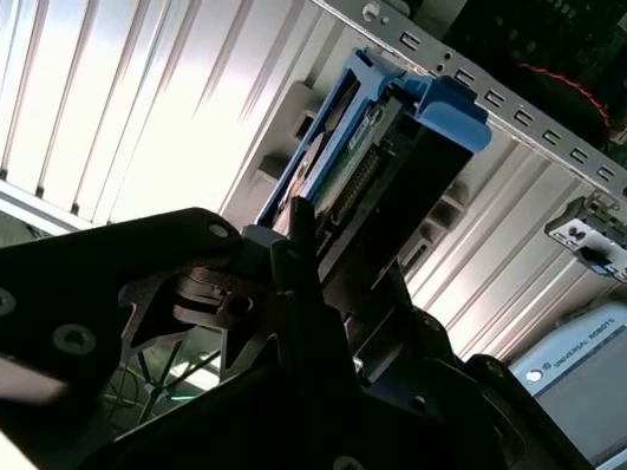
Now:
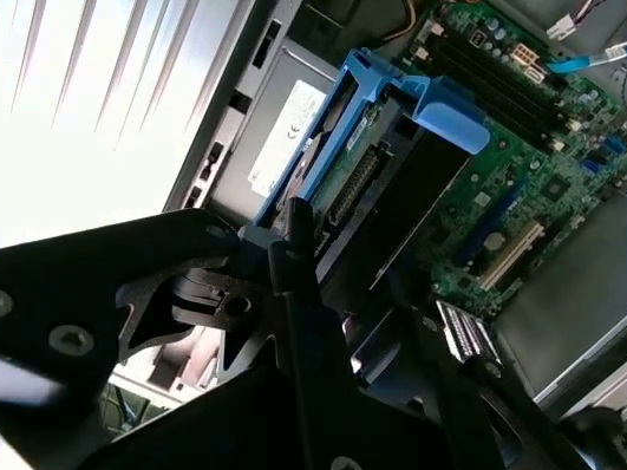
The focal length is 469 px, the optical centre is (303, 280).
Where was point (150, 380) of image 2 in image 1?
hidden
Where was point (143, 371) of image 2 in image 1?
hidden
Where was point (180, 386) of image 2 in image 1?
hidden
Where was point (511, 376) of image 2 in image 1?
on the gripper
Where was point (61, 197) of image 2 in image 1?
[116, 35]
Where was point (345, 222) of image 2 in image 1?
moved
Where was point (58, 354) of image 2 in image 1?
on the gripper
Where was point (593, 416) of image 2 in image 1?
out of view
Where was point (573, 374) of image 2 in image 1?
out of view
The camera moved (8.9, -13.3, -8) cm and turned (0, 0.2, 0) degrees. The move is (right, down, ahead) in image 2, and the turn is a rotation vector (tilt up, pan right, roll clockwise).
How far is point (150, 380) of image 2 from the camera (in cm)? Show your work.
In image 1: hidden, so can't triangulate
Depth by eye ≈ 62.1 cm
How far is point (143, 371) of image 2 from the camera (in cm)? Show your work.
In image 1: hidden, so can't triangulate
Depth by eye ≈ 61.7 cm
